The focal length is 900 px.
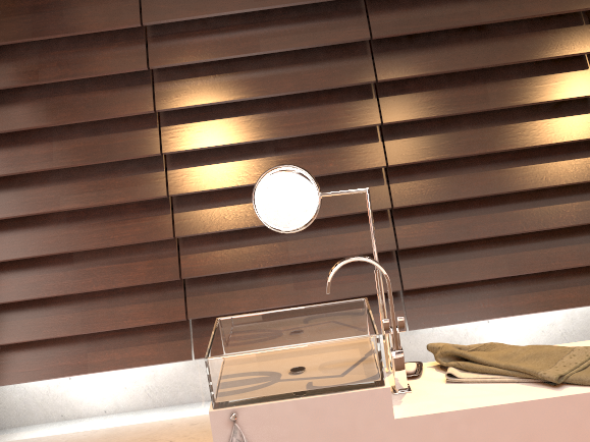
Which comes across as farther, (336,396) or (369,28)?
(369,28)

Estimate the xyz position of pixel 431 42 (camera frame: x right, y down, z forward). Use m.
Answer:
(0.61, -0.80, 3.98)

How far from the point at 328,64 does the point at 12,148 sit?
1455mm

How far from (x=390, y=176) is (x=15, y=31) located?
1771 mm

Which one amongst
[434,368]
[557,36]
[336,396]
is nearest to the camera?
[336,396]

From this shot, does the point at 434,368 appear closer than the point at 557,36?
Yes

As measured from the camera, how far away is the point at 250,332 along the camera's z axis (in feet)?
8.03

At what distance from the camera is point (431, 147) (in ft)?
13.2

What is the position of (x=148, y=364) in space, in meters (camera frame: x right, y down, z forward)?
(-0.66, 0.65, 4.15)

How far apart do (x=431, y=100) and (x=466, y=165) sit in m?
0.34

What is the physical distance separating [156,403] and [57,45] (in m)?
1.74

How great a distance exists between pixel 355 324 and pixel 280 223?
0.34m

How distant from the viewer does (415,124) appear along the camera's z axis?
405cm

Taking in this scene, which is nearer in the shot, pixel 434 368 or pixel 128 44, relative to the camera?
pixel 434 368

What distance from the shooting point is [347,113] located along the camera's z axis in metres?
3.99

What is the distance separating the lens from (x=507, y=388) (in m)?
2.22

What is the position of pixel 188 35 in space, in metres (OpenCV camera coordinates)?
(-0.47, -0.82, 3.96)

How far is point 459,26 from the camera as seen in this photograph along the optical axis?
3.90m

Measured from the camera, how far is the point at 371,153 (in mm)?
4017

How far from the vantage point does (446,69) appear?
3.92 m

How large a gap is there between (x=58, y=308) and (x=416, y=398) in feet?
7.77

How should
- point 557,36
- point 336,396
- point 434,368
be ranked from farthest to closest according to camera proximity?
1. point 557,36
2. point 434,368
3. point 336,396

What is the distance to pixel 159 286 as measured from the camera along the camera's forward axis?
4171 millimetres
